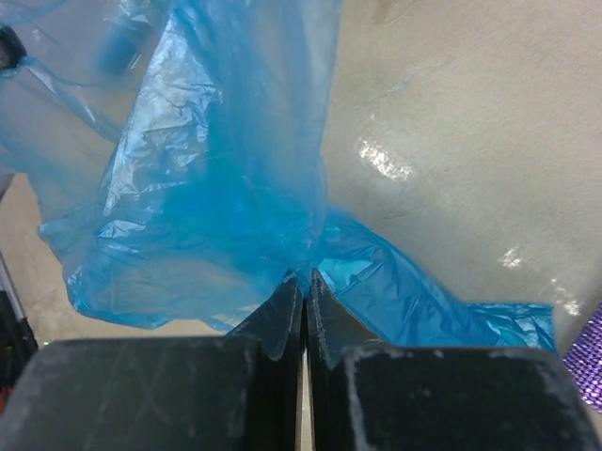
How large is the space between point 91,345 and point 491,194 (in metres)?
0.231

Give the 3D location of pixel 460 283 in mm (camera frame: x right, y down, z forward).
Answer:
(92, 32, 224)

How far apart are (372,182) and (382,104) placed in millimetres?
58

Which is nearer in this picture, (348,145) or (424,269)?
(424,269)

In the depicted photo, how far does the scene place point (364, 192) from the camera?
26.3 centimetres

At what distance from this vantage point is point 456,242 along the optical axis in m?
0.228

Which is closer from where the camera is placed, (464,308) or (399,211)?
(464,308)

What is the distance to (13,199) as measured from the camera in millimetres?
529

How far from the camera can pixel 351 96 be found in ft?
0.916

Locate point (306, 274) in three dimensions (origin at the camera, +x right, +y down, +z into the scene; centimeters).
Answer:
(-0.1, 1.7, 14.1)

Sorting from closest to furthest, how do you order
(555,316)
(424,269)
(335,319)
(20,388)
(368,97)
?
(20,388), (335,319), (555,316), (424,269), (368,97)

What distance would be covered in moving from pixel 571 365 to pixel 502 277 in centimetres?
5.4

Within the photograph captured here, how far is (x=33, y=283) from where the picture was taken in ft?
1.547

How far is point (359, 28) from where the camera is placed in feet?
0.930

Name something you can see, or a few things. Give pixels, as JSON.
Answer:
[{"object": "film", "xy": [227, 179]}]

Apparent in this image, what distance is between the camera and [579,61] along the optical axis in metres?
0.209

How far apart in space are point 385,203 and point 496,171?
2.79 inches

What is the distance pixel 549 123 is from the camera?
21.2 cm
